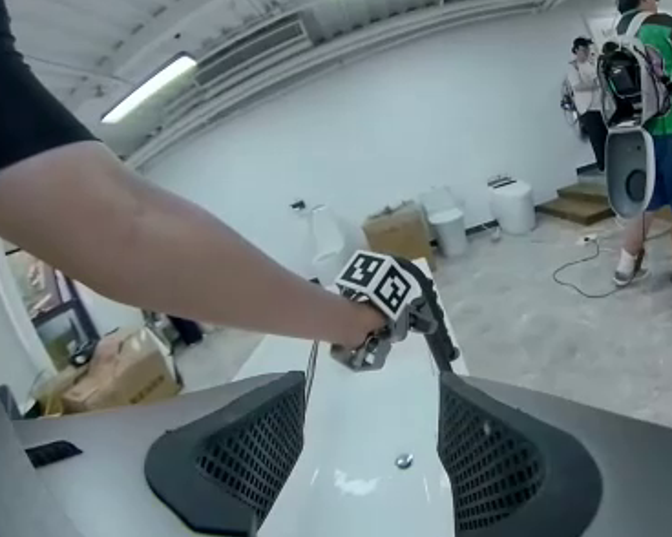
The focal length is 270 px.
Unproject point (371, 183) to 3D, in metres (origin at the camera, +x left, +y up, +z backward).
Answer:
(-0.423, 1.031, -3.225)

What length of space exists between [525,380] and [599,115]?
3.320 meters

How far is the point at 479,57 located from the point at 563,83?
117.6cm

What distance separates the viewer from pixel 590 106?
6.850 feet

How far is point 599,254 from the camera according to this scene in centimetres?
151.8

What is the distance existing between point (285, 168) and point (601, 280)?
3397mm

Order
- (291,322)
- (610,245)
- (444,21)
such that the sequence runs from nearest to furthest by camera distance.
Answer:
(291,322) → (610,245) → (444,21)

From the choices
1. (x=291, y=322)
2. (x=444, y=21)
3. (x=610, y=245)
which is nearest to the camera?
(x=291, y=322)

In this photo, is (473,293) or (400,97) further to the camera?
(400,97)

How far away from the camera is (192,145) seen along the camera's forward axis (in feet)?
11.457

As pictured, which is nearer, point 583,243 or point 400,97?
point 583,243

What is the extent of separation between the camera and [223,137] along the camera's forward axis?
337.9cm

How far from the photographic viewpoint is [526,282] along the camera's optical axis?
1724 mm

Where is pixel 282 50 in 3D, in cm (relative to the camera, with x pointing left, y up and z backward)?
(61.6, 221.7, -235.1)

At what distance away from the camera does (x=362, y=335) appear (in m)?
0.375

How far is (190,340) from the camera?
130.28 inches

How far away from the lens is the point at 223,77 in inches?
97.78

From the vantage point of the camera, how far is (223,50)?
219.8cm

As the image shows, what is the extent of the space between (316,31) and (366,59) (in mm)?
675

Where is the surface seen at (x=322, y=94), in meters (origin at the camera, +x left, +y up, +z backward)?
(0.209, 2.102, -2.981)

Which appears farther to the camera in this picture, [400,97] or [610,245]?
[400,97]

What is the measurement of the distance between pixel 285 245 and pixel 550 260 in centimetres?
303.5

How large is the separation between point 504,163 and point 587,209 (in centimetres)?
113.3
